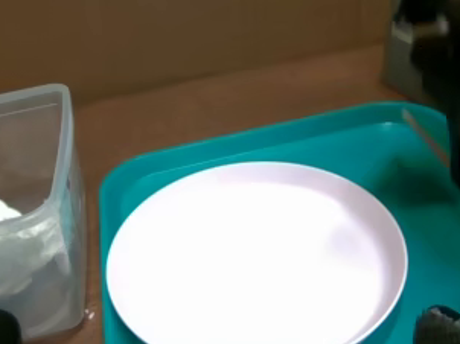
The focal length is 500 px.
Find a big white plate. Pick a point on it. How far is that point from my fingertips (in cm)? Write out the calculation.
Where the fingertips would meet: at (174, 325), depth ≈ 9.5 cm
Big white plate: at (258, 258), depth ≈ 33.1 cm
Forward = object depth - fingertip depth = 33.1 - 9.5 = 23.6 cm
Right of the fingertips ≈ 5.3 cm
Down from the fingertips ≈ 3.8 cm
Total distance = sqrt(forward^2 + right^2 + down^2) = sqrt(23.6^2 + 5.3^2 + 3.8^2) = 24.5 cm
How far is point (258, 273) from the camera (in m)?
0.319
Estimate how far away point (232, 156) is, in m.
0.448
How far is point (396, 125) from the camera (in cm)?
44.8
